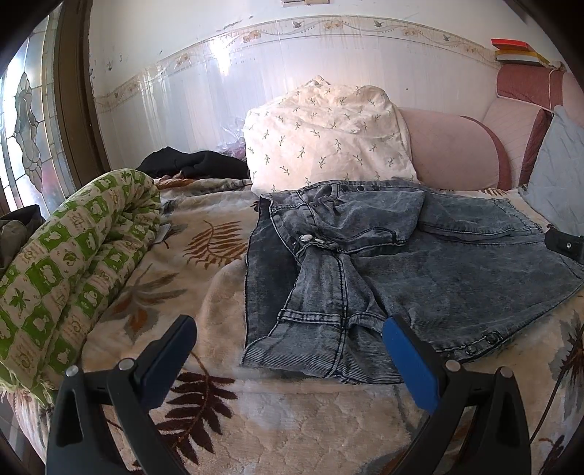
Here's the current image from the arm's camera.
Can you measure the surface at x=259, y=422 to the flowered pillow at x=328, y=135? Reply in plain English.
Straight-line distance, the surface at x=259, y=422 to the flowered pillow at x=328, y=135: 0.472 meters.
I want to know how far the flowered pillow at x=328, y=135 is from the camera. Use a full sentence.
Measured from the camera, the flowered pillow at x=328, y=135 is 0.410 meters away.
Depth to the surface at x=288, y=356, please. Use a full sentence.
The surface at x=288, y=356 has a depth from the camera of 0.157 meters.
